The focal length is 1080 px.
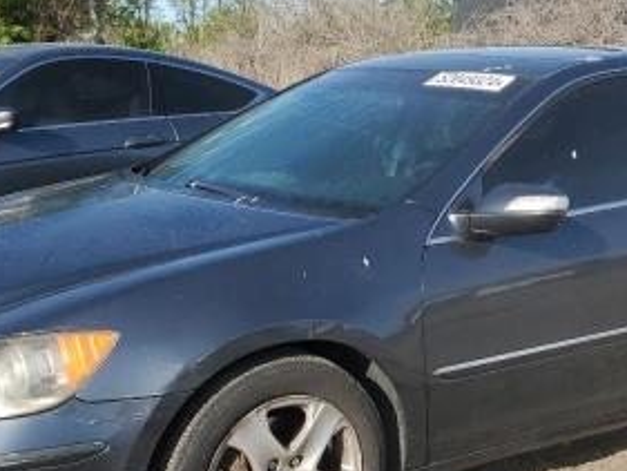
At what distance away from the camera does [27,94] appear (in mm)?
6802

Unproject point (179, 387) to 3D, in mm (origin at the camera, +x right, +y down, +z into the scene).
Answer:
(-359, 408, 2902)

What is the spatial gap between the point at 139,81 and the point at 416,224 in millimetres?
4129

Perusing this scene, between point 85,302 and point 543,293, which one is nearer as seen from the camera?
point 85,302

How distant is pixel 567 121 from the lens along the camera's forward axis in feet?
12.5

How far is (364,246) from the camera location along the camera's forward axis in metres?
3.30

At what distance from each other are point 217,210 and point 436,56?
131cm

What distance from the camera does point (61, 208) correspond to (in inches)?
153

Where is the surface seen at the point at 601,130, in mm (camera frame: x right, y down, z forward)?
(1036, -375, 3894)

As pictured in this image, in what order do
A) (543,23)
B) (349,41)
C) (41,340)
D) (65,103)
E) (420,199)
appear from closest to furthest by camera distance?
(41,340) → (420,199) → (65,103) → (543,23) → (349,41)

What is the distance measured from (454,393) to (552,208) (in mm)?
657

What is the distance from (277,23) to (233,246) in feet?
56.4

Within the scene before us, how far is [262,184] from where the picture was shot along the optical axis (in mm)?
3822

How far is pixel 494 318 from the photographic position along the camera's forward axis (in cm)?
344

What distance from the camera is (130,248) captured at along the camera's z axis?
3.28m

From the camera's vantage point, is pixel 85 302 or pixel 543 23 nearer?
pixel 85 302

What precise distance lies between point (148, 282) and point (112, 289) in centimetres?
10

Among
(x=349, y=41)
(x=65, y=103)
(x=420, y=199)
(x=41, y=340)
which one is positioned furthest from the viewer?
(x=349, y=41)

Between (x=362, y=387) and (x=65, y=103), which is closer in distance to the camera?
(x=362, y=387)

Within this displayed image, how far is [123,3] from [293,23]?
11.3 meters

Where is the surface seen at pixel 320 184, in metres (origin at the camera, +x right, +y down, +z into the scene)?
(0.02, -0.17, 3.71)

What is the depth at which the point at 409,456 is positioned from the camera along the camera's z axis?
3.37 meters

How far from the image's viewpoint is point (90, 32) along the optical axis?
2867cm
